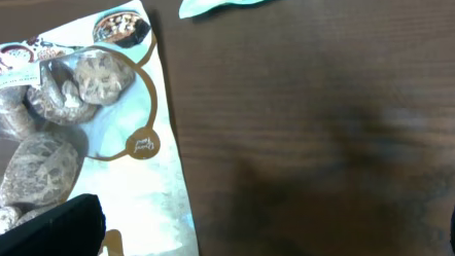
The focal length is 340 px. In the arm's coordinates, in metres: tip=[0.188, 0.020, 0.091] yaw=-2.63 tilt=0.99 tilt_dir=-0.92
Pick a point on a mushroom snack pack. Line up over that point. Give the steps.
Mushroom snack pack: pixel (58, 92)
Where the gripper would land: (299, 249)
Gap right in the picture: about -0.154 m
Gap up in the picture: about 0.096 m
Picture right, in the arm's axes = (cos(yaw), sin(yaw)) = (cos(-2.63), sin(-2.63)) = (-0.872, -0.490)
Picture up, in the arm's axes = (-sin(yaw), cos(yaw)) = (0.490, -0.872)
Move = gap right * picture right + gap up * picture up = -0.154 * (-0.872, -0.490) + 0.096 * (0.490, -0.872) = (0.181, -0.008) m
Goal = tip + move = (0.188, 0.020) + (0.181, -0.008) = (0.369, 0.012) m
Distance to move = sqrt(0.181^2 + (-0.008)^2) = 0.181 m
Already lined up (within 0.02 m)? 0.181 >= 0.02, so no
